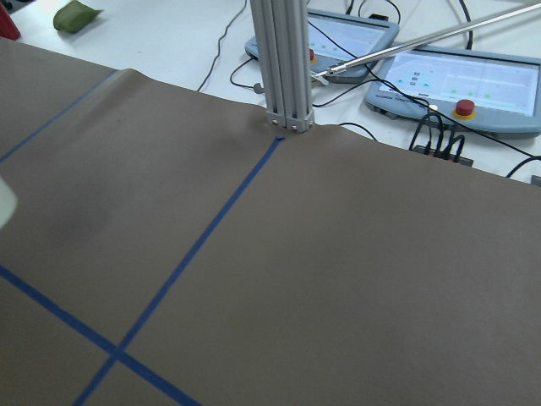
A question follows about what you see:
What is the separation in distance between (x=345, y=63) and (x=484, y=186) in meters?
0.414

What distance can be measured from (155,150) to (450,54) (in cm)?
61.4

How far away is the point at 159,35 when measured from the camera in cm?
105.8

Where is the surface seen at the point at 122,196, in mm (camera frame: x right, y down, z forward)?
(-207, -7, 545)

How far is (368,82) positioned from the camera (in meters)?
0.795

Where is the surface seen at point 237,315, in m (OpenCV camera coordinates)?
(-0.036, 0.120, 0.413)

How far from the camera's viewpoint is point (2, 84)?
2.569 ft

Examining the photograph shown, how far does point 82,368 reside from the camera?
39.5 centimetres

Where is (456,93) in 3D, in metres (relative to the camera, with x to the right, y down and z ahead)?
(0.337, -0.198, 0.714)

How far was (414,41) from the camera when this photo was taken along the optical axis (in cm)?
81.6

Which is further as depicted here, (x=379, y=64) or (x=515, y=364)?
(x=379, y=64)

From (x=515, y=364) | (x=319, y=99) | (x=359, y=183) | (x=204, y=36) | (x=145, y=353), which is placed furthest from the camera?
(x=204, y=36)

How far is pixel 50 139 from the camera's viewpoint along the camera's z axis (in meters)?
0.647

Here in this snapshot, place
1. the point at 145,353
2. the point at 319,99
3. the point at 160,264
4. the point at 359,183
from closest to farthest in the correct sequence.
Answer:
the point at 145,353 → the point at 160,264 → the point at 359,183 → the point at 319,99

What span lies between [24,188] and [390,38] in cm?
76.1

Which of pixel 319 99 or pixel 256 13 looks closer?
pixel 256 13

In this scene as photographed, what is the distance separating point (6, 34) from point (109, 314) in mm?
1087

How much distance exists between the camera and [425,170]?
50.9 centimetres

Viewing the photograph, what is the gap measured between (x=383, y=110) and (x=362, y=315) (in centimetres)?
45.6

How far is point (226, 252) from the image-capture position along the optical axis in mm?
464

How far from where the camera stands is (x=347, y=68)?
2.593ft

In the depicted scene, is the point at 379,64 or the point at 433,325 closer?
the point at 433,325

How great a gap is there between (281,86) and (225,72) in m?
0.417
